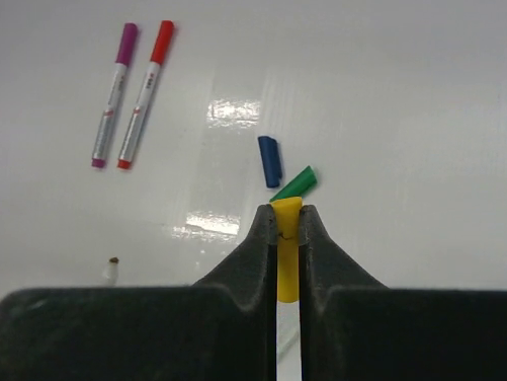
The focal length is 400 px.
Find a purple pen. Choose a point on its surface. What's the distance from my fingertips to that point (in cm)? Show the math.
Where the fingertips would meet: pixel (288, 213), depth ≈ 15.0 cm
Purple pen: pixel (129, 36), depth ≈ 37.6 cm
Forward = object depth - fingertip depth = 37.6 - 15.0 = 22.6 cm
Right of the fingertips ≈ -15.4 cm
Down from the fingertips ≈ -14.4 cm
Distance = sqrt(forward^2 + right^2 + down^2) = sqrt(22.6^2 + (-15.4)^2 + (-14.4)^2) = 30.9 cm
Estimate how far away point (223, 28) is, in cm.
36.0
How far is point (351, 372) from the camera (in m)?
0.031
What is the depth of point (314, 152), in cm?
31.4
